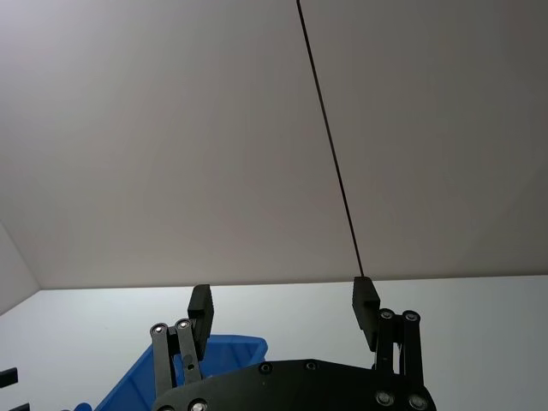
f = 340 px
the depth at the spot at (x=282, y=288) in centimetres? 63.3
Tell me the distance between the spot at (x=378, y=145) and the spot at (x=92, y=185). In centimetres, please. 60.6
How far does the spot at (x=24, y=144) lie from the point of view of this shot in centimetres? 76.6
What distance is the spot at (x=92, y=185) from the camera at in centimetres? 74.0
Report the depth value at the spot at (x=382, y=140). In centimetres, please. 48.6
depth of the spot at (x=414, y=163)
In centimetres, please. 48.1
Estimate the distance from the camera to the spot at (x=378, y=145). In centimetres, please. 49.1
